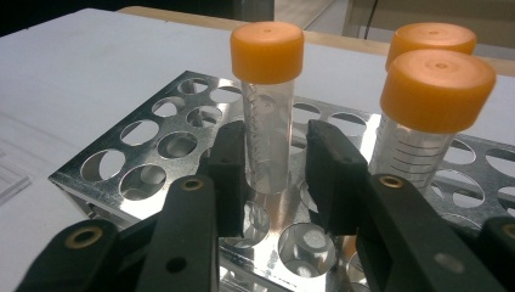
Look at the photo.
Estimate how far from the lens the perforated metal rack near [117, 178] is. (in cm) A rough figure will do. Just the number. 11
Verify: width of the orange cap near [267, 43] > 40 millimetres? nope
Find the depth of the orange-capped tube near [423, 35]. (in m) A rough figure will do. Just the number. 0.07
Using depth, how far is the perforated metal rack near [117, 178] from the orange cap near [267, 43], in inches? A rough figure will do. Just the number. 3
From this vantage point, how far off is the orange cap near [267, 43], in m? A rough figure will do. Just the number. 0.06
